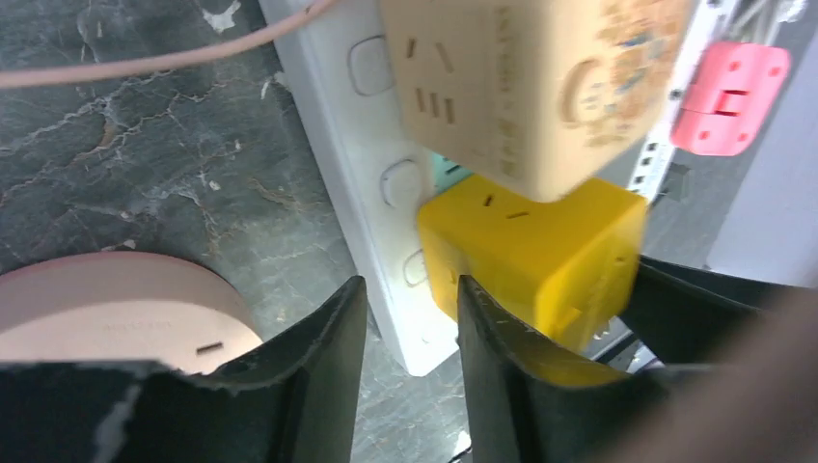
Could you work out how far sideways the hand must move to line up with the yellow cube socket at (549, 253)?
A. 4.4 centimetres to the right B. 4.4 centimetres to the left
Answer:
A
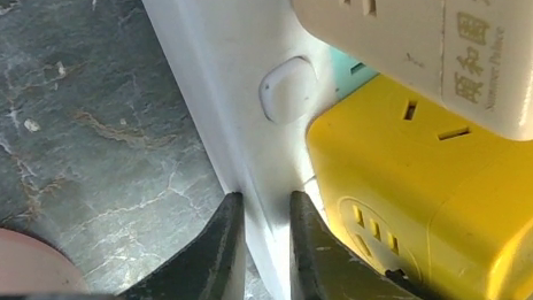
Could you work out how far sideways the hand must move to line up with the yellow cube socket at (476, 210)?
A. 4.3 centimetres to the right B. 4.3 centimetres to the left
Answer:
A
